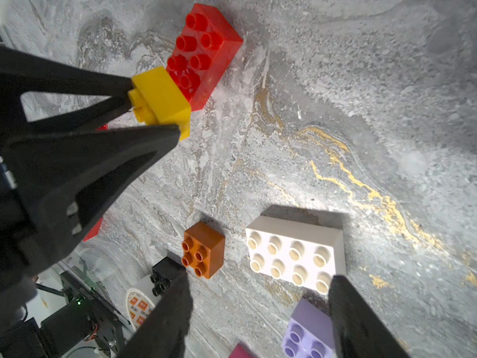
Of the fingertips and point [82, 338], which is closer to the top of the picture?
the fingertips
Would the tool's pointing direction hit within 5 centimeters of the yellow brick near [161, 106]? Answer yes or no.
no
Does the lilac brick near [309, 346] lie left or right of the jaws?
right
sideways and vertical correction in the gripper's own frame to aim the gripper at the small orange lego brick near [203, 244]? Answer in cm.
5.1 centimeters to the left, then 7.9 centimeters down
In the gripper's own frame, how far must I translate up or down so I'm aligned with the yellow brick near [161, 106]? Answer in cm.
3.9 centimeters up
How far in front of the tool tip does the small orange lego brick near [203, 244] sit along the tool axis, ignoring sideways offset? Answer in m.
0.096 meters
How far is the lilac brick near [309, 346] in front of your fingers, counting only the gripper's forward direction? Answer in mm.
39 millimeters
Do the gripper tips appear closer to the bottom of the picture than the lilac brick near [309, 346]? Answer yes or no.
no
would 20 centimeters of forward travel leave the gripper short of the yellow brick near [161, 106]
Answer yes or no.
no
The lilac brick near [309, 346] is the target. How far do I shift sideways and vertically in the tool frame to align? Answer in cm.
3.1 centimeters to the right, then 10.6 centimeters down
